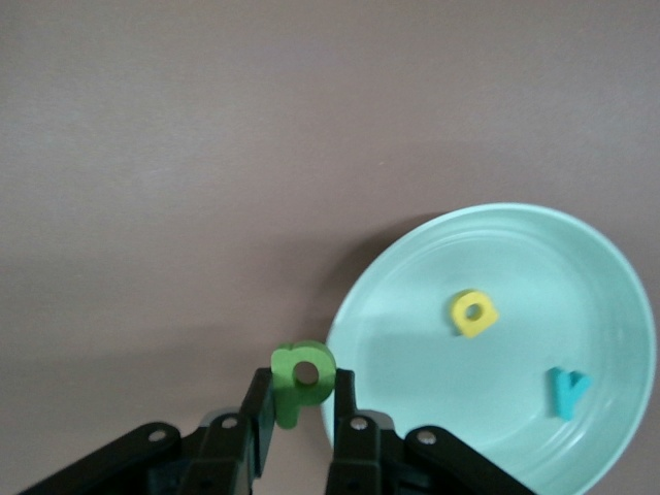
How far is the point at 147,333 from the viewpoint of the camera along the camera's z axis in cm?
23.4

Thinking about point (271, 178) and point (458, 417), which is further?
point (458, 417)

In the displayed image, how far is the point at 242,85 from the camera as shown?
0.720 feet

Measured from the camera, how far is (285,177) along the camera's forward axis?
228 mm

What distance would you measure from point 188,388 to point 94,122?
161 mm

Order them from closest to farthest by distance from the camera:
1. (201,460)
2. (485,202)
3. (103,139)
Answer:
(201,460) < (103,139) < (485,202)

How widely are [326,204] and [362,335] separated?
0.08 m

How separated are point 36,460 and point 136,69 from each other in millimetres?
237

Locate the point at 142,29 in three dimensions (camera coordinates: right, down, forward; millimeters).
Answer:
(-102, -118, 212)

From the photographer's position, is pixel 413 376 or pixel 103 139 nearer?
pixel 103 139

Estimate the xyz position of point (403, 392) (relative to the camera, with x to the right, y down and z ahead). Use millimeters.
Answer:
(44, 88, 246)

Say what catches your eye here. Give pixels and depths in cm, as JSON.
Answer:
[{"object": "green plate", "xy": [413, 387], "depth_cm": 24.6}]

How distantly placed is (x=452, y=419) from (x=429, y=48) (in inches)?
8.84

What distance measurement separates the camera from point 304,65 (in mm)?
221

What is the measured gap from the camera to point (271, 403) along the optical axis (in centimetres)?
14.7

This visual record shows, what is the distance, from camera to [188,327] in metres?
0.23

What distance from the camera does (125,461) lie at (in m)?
0.10

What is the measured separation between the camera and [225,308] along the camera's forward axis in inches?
9.26
